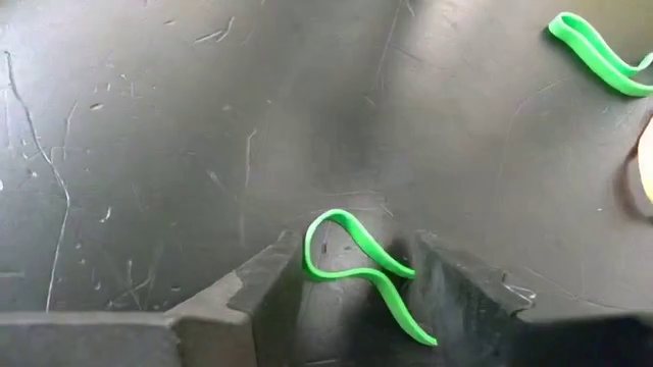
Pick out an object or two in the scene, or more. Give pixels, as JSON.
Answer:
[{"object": "green band", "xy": [359, 272]}]

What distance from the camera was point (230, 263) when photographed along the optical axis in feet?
0.329

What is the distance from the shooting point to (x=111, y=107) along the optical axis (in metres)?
0.107

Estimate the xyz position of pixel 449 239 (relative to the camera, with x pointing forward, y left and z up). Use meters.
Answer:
(0.115, -0.042, -0.018)

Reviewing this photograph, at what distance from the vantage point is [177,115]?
0.110m

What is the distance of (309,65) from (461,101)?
63 millimetres

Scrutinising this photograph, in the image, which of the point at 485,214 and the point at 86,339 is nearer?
the point at 86,339

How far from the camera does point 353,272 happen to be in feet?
0.347

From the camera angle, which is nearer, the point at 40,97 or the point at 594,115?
the point at 40,97

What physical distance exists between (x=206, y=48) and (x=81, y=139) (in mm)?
51

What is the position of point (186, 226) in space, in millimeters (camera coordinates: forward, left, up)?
(101, 44, -12)

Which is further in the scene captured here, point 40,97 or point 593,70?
point 593,70

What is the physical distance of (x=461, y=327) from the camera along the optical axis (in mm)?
73

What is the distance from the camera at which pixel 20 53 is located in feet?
0.350

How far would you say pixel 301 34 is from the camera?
0.421 feet

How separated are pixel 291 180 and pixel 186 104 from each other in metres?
0.044

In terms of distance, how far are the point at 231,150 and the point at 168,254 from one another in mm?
38

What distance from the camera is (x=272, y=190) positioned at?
10.9cm
